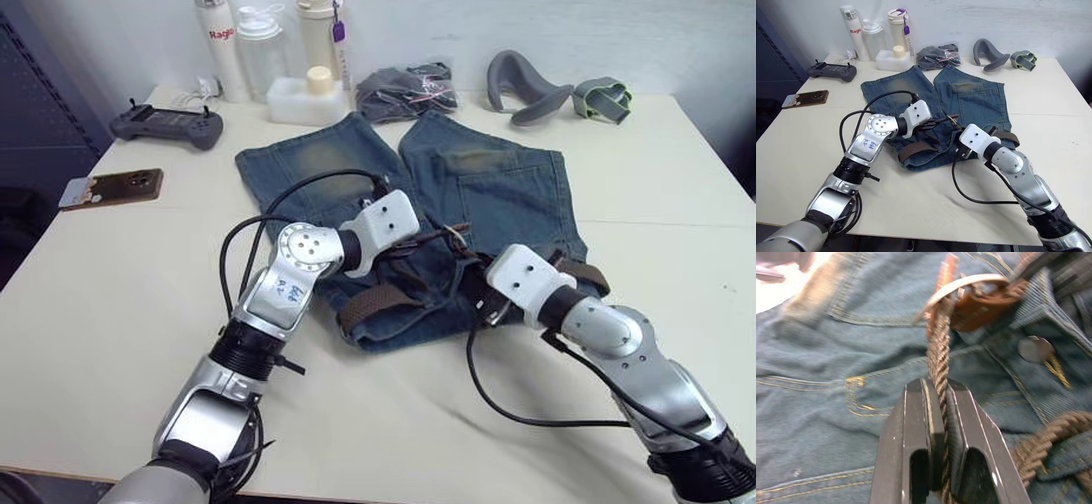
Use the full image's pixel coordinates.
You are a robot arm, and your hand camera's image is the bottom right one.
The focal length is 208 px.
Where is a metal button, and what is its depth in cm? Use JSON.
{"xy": [1034, 348], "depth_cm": 11.4}
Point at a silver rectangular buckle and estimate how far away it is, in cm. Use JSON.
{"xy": [966, 286], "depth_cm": 8.9}
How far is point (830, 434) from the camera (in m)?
0.16
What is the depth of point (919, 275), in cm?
24.4
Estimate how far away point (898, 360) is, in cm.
17.7
